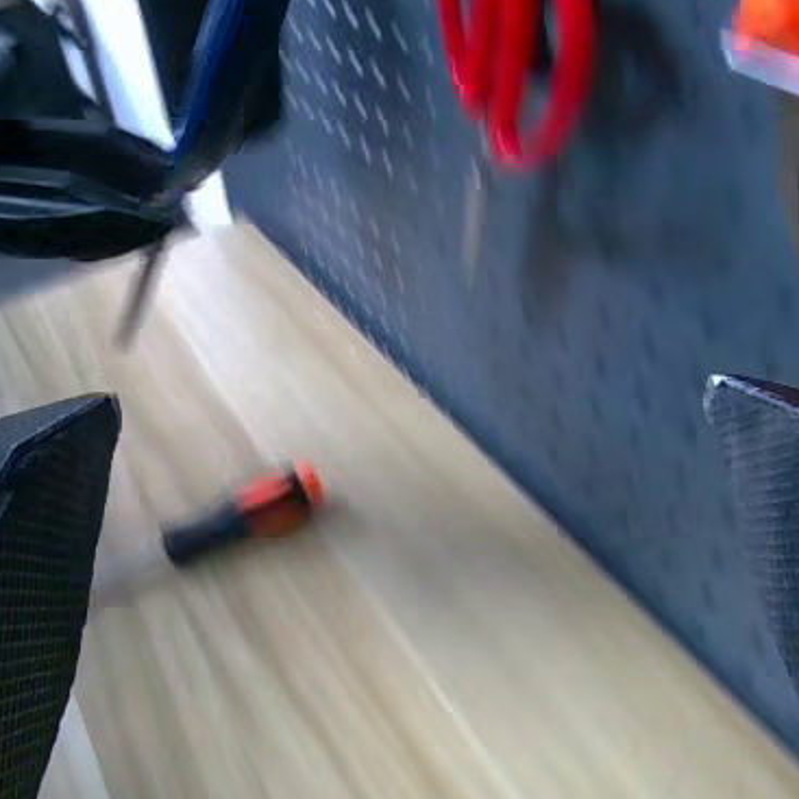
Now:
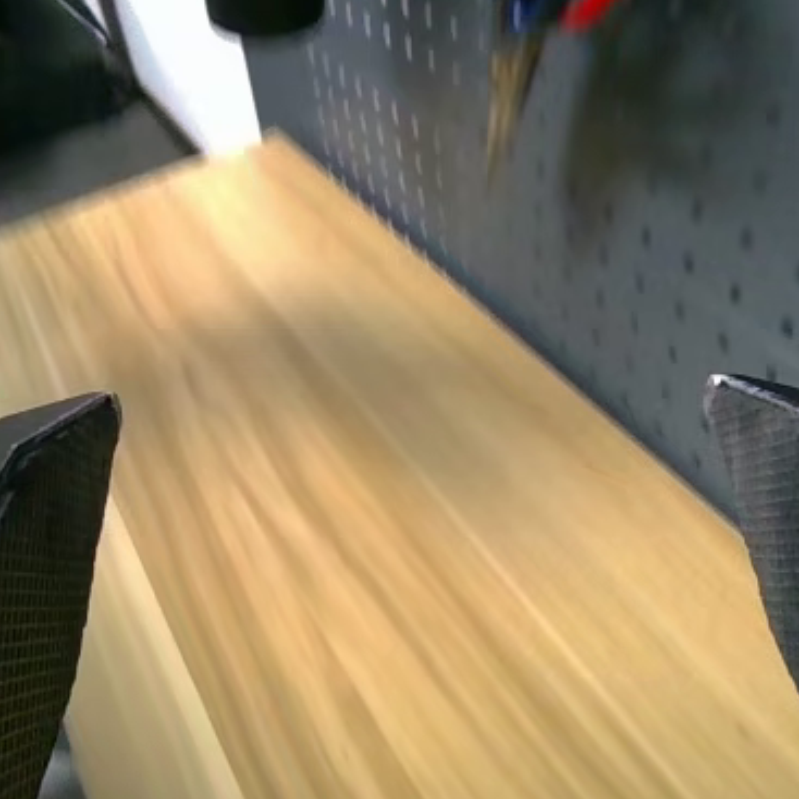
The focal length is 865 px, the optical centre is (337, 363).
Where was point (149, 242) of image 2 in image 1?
[106, 332]
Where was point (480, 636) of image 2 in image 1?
[424, 785]
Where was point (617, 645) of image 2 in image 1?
[567, 798]
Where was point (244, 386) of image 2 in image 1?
[194, 494]
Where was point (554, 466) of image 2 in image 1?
[508, 591]
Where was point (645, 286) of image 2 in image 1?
[600, 406]
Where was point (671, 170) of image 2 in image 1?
[623, 299]
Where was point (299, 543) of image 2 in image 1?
[241, 673]
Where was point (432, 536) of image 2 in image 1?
[379, 668]
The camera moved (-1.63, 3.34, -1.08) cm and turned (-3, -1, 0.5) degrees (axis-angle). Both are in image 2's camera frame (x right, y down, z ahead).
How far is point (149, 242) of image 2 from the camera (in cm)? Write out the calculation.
In image 1: (106, 332)
Lens distortion: small
Corrected for the turn = (106, 332) rotated by (3, 1, -0.5) degrees = (121, 289)
Shift in y = 289 - 242 = 47 px
Pixels from centre = 289 - 363 = -74 px
Depth = (focal length * move down - pixels from centre * move ahead) / shift = (865 * 3.34 - (-74) * (-1.08)) / 47 = (2889.1 - 79.92) / 47 = 2809.18 / 47 = 59.8 cm
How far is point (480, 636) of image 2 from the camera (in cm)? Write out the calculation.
In image 1: (424, 785)
Lens distortion: small
Corrected for the turn = (424, 785) rotated by (3, 1, -0.5) degrees = (440, 730)
Shift in y = 730 - 636 = 94 px
Pixels from centre = 730 - 363 = 367 px
Depth = (focal length * move down - pixels from centre * move ahead) / shift = (865 * 3.34 - 367 * (-1.08)) / 94 = (2889.1 - (-396.36)) / 94 = 3285.46 / 94 = 35.0 cm
